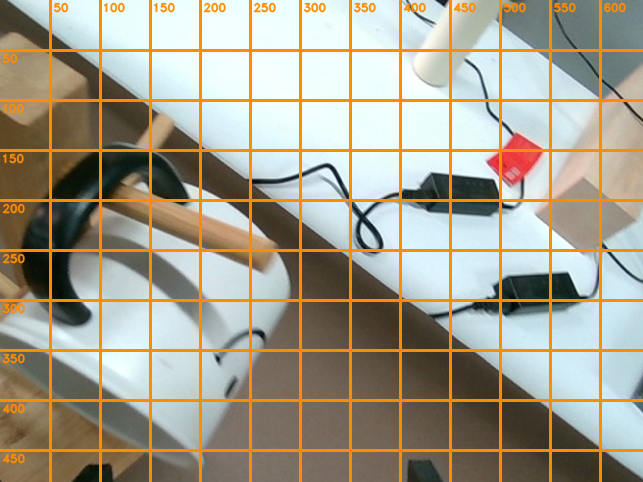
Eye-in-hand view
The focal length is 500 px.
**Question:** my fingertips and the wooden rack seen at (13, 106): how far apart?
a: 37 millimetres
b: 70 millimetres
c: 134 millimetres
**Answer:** c: 134 millimetres

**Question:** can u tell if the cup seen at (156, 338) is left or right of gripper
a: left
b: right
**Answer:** a: left

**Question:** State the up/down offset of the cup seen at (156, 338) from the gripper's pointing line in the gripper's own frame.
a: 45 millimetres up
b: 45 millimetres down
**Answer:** a: 45 millimetres up

